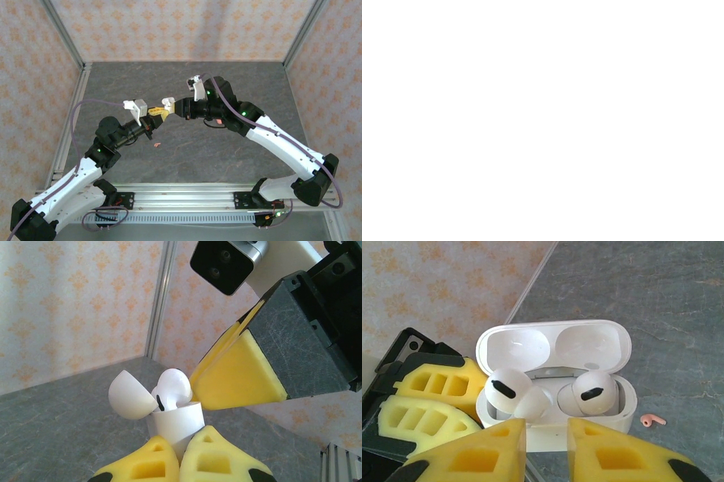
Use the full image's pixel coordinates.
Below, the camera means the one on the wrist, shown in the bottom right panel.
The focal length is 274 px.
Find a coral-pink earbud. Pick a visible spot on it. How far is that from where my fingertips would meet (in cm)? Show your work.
Where the fingertips would meet: at (546, 430), depth: about 9.3 cm
Coral-pink earbud: at (654, 420), depth: about 37.1 cm
Forward = object depth - fingertip depth = 37.1 - 9.3 = 27.8 cm
Right of the fingertips: about 14.8 cm
Down from the fingertips: about 9.2 cm
Total distance = sqrt(forward^2 + right^2 + down^2) = sqrt(27.8^2 + 14.8^2 + 9.2^2) = 32.8 cm
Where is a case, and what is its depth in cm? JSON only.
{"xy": [546, 436], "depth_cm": 10.4}
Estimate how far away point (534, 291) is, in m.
0.660
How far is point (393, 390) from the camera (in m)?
0.138
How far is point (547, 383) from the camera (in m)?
0.112
